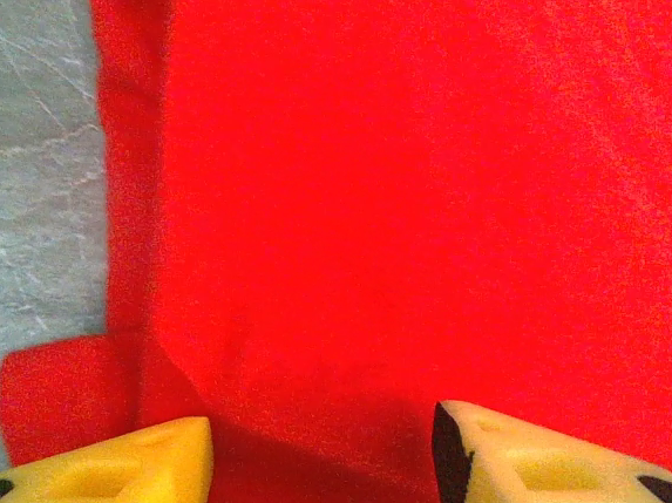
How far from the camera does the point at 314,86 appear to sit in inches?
4.42

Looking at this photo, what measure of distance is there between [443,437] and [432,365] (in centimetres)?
2.8

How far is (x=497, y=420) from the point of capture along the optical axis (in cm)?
8.1

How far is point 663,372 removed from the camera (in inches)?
5.18

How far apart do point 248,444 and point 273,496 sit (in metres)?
0.012

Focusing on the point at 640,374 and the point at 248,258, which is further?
the point at 640,374

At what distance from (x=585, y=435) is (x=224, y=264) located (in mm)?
105

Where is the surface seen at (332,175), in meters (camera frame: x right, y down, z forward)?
(-0.001, -0.018, 0.111)

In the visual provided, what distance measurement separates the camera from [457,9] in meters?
0.124

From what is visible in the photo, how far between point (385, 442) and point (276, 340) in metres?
0.034

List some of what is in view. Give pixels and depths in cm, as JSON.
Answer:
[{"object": "red cloth", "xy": [415, 209], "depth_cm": 11.6}]

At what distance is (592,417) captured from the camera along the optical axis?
12.5cm

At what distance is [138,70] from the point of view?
0.108 meters

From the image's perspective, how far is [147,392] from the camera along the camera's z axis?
3.67 inches

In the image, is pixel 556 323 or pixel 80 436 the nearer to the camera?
pixel 80 436

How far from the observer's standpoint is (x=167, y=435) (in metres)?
0.076

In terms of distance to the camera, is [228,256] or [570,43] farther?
[570,43]

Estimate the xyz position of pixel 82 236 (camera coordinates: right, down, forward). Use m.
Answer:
(-0.057, -0.003, 0.100)
